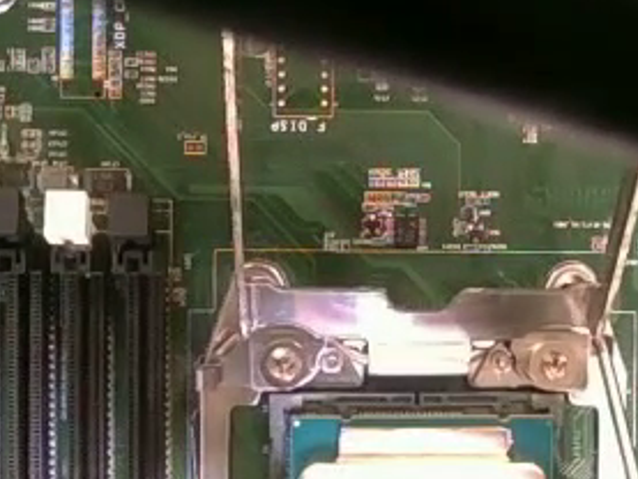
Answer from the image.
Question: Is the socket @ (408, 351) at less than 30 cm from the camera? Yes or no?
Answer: Yes.

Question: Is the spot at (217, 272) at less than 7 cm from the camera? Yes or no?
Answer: No.

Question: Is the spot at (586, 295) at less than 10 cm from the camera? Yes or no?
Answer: No.

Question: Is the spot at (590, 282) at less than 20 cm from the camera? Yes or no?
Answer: Yes.

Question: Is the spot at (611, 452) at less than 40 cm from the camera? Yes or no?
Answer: Yes.

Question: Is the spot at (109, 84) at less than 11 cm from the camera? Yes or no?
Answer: No.

